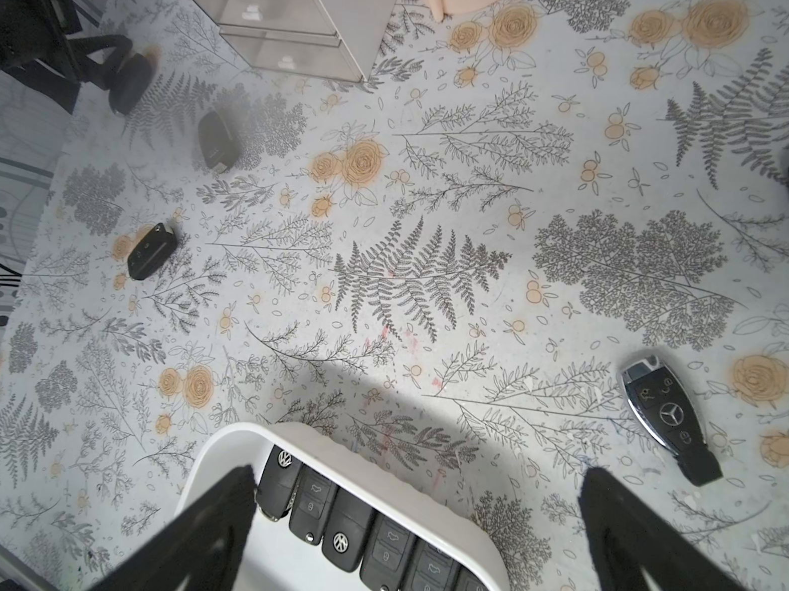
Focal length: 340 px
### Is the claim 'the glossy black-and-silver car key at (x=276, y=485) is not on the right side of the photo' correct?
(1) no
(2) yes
(2)

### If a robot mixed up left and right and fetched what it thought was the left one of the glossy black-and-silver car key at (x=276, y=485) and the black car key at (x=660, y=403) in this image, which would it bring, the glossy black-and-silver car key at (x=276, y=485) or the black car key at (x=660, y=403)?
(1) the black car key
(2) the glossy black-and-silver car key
(1)

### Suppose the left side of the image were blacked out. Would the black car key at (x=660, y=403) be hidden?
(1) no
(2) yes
(1)

